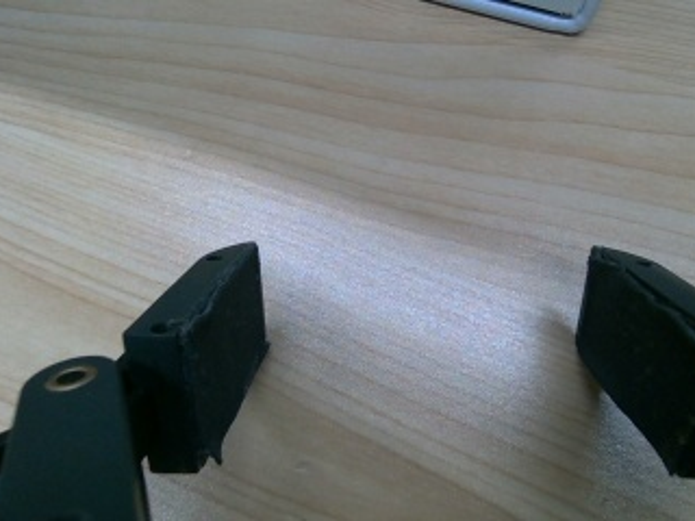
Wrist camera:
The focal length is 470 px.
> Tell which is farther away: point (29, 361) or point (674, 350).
Probably point (29, 361).
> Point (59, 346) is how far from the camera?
I'd estimate 4.3in.
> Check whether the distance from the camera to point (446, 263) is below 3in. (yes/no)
no
